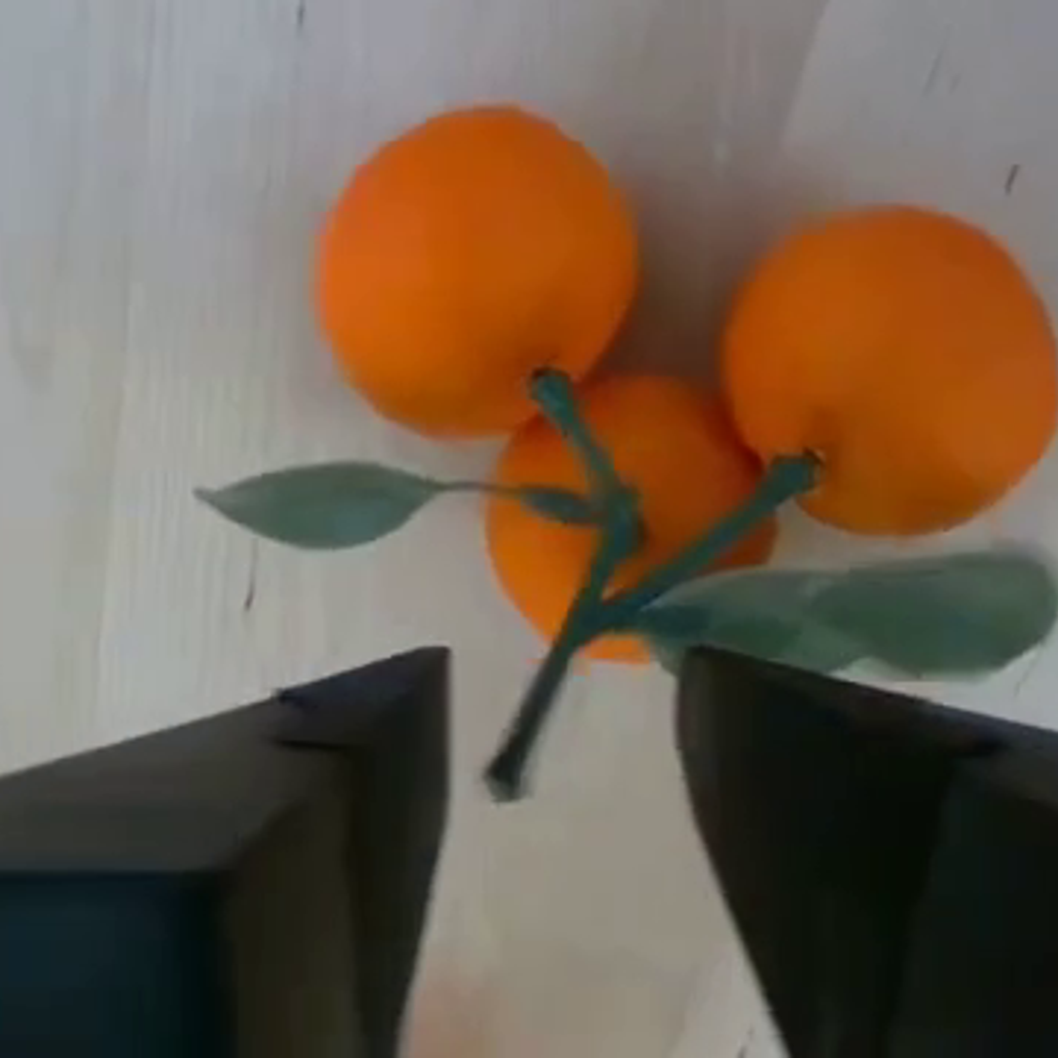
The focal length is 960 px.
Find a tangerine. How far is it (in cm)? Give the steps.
Position in the image: (477, 248)
Edges: (355, 387), (590, 153)
Apparent size = sqrt((590 - 355)^2 + (387 - 153)^2) = 332 px
Physical size ≈ 4.1 cm
Depth = focal length * physical size / apparent size = 960 * 4.1 / 332 = 11.9 cm
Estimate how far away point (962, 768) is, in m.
0.06
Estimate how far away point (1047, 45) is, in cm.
12.9
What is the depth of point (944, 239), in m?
0.12
